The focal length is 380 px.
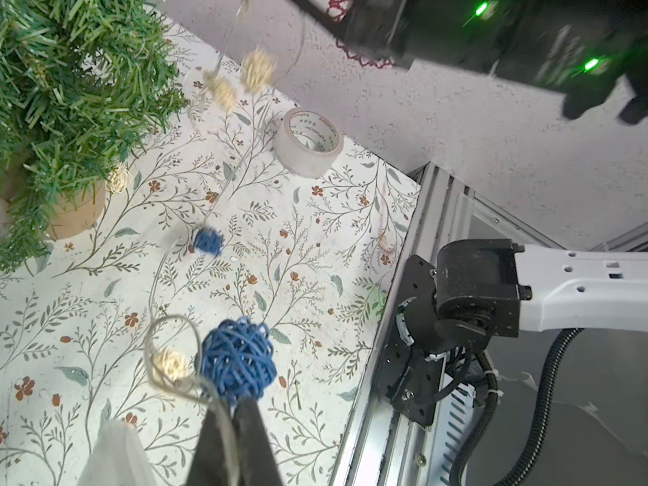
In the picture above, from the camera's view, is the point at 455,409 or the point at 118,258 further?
the point at 455,409

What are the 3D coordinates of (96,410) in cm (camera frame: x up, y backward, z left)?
(-14.0, -31.2, 20.2)

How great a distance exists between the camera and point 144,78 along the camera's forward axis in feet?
0.755

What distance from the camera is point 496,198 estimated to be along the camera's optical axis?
0.730m

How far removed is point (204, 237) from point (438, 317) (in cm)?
26.6

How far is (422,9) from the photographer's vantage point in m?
0.230

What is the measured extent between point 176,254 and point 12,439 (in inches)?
8.33

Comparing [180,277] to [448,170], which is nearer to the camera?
[180,277]

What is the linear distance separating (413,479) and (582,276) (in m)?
0.240

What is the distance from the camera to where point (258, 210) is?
490 mm

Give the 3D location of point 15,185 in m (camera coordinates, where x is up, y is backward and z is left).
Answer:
(0.044, -0.270, 0.261)

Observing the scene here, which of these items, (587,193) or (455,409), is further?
(587,193)

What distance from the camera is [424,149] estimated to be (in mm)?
704

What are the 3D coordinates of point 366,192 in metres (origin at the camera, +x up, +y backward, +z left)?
(0.075, -0.600, -0.059)

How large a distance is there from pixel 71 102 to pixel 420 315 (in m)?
0.409

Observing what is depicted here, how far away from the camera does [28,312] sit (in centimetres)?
31.4

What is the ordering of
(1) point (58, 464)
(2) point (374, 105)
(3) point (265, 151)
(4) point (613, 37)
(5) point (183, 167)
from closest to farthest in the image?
(4) point (613, 37) → (1) point (58, 464) → (5) point (183, 167) → (3) point (265, 151) → (2) point (374, 105)

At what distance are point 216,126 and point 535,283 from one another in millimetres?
412

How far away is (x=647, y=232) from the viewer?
0.689 metres

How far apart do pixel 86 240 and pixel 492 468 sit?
496 mm

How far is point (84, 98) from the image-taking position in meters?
0.224

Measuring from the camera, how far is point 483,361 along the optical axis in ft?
1.594

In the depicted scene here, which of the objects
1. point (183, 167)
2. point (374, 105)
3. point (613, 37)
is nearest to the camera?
point (613, 37)
